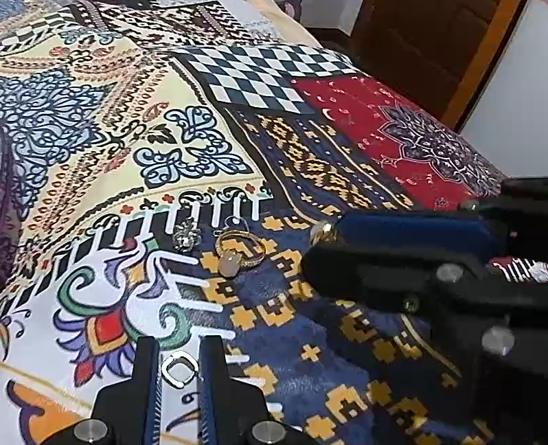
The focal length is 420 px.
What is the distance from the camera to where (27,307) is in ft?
0.423

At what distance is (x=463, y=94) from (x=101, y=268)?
1.264 meters

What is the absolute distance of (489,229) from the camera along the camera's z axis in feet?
0.387

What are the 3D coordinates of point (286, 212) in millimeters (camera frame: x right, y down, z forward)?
(5, -4, 184)

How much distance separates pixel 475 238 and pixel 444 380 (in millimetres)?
48

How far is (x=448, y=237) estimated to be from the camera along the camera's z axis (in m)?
0.120

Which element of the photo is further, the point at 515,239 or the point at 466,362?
the point at 515,239

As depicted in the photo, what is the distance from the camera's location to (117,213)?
15.2 centimetres

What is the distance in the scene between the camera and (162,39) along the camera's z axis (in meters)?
0.354

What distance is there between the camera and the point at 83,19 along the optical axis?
1.083 feet

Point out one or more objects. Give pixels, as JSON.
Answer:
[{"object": "ring", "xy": [180, 370]}]

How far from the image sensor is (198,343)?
0.412ft

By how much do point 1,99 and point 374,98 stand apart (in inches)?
10.75

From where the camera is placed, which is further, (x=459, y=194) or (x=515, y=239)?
(x=459, y=194)

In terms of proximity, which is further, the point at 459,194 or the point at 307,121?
the point at 307,121

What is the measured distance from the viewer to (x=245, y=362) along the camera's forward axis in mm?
125

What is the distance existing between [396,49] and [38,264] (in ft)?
6.699

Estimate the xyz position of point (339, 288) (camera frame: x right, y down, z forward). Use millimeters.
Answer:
(20, 19, 123)
